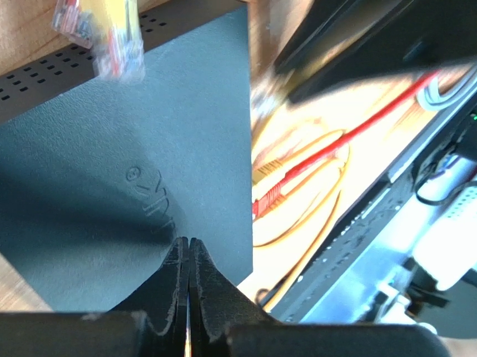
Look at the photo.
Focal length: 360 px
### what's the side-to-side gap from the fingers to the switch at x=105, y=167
left 25 millimetres

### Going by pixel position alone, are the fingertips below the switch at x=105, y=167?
yes

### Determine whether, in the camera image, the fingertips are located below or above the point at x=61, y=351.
above

